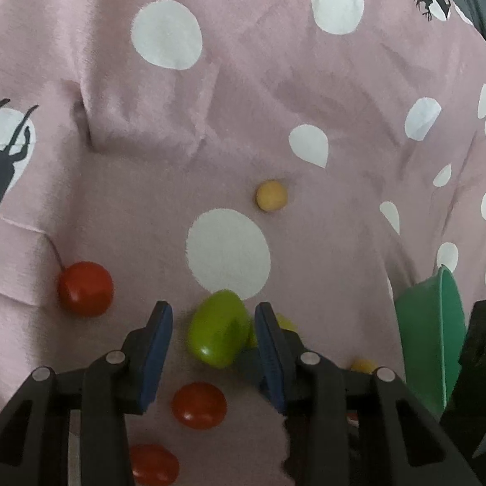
Input: How far should the jaws open to grab the small tan fruit at [272, 196]?
Output: 2.9 cm
Input: Distance, the bright green fruit at [217, 333] to the small tan fruit at [272, 196]?
Output: 12.3 cm
Input: which is deeper the bright green fruit at [217, 333] or the pink blanket at [259, 109]
Output: the pink blanket
Input: If I'm looking through this camera, how far away is the small tan fruit at [272, 196]?
Output: 20.3 cm
Input: What is the depth value of the red tomato at [86, 288]?
Output: 10.9 cm
